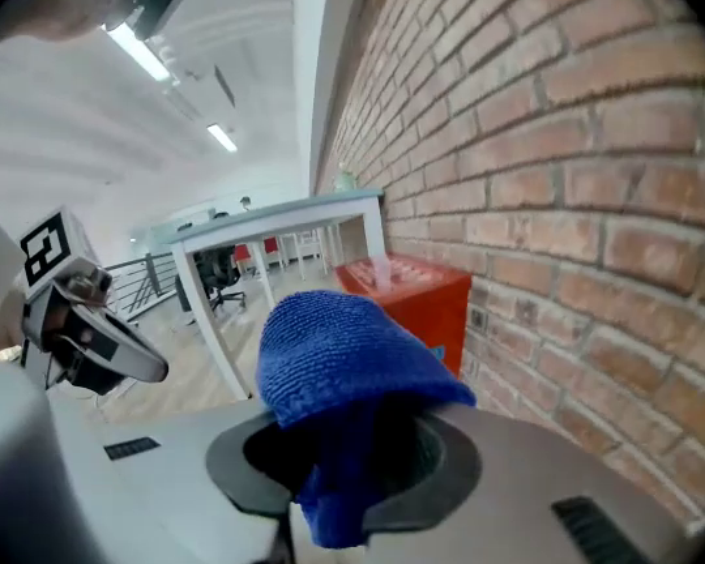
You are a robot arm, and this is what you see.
Operator: between point [240, 363] and point [449, 357] which is further from camera
Robot: point [240, 363]
Operator: Which sits closer to the camera, point [259, 221] or point [474, 187], in this frame?
Robot: point [474, 187]
Operator: Camera-wise, point [196, 398] or point [487, 372], which is closer?
Robot: point [487, 372]
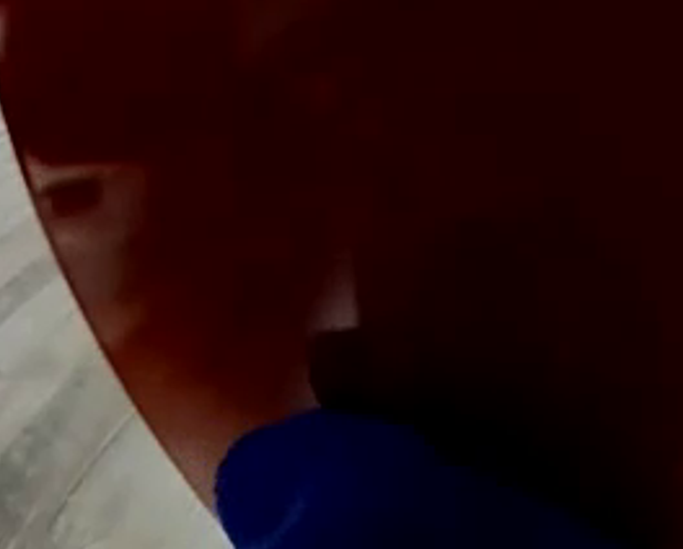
Operator: between point [146, 454] and point [89, 369] which is further from camera
Robot: point [89, 369]
